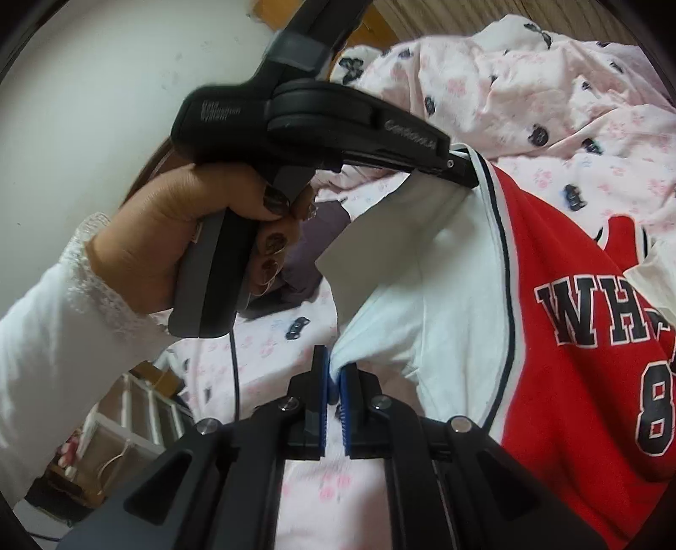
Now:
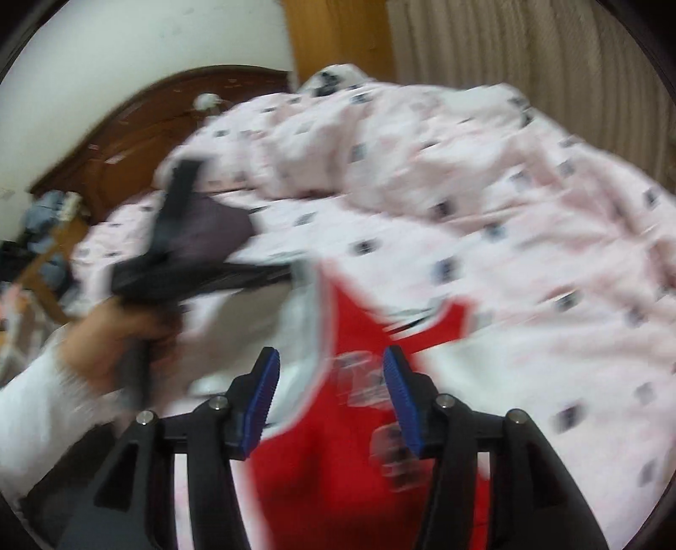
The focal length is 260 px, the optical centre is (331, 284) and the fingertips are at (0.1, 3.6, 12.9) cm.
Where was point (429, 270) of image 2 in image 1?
[558, 202]
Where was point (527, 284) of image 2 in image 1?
[643, 188]
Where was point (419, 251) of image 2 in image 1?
[537, 186]
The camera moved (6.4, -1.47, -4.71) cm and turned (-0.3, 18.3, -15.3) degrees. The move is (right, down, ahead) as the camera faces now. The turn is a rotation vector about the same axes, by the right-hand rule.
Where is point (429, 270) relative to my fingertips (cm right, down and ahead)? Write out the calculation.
In image 1: (558, 202)
Lens distortion: too large to triangulate
Depth by eye ≈ 30.0 cm
Right of the camera ≈ 11.8 cm
Down from the camera ≈ -1.6 cm
Offset = (right, down, depth) − fingertips = (11.8, -1.6, 30.0) − (0.1, 3.6, 12.9) = (11.7, -5.2, 17.1) cm
Between the fingers? no
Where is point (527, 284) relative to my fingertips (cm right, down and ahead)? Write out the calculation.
In image 1: (643, 188)
Lens distortion: too large to triangulate
Depth by eye ≈ 23.5 cm
Right of the camera ≈ 22.3 cm
Down from the camera ≈ 0.0 cm
Offset = (right, down, depth) − fingertips = (22.3, 0.0, 23.5) − (0.1, 3.6, 12.9) = (22.2, -3.6, 10.6) cm
Between the fingers? no
